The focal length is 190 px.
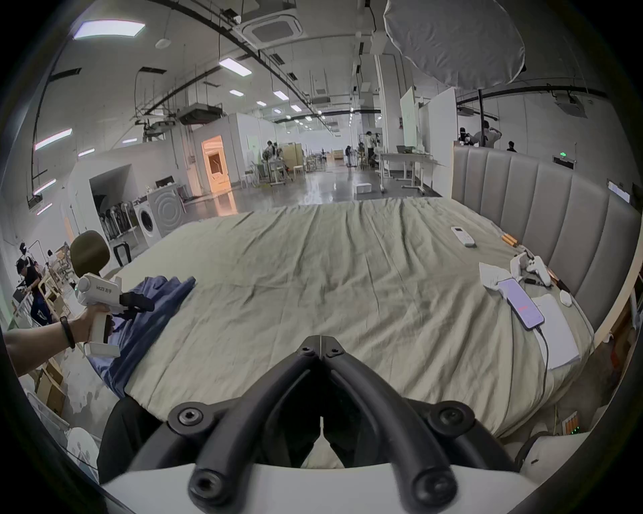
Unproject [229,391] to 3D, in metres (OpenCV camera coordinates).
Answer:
(-0.150, 0.218, 0.234)

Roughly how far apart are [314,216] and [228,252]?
1.423ft

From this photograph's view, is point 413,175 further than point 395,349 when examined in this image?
Yes

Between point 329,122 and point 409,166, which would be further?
point 329,122

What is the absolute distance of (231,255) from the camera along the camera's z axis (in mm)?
639

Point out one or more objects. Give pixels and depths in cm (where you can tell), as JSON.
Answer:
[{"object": "remote", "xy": [462, 236], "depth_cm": 55.6}, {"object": "white game controller", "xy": [532, 267]}, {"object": "padded headboard", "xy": [543, 222]}, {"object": "phone", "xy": [520, 302]}]

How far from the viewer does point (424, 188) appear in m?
3.258

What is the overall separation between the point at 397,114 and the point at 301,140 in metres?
3.693

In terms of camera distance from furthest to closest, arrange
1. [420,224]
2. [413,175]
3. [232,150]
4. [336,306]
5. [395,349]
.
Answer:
1. [232,150]
2. [413,175]
3. [420,224]
4. [336,306]
5. [395,349]

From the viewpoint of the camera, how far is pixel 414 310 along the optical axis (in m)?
0.352

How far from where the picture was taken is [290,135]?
6.404 metres

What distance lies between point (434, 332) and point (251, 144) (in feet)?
27.031

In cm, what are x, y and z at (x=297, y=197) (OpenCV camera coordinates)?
(-48.3, -120.5, 370.4)

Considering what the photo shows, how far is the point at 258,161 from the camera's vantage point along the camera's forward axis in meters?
6.705

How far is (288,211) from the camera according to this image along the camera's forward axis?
101.6cm

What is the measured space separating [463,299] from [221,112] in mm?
8749

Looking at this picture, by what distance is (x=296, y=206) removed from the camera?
107.9 cm

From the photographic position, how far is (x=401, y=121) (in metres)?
4.417
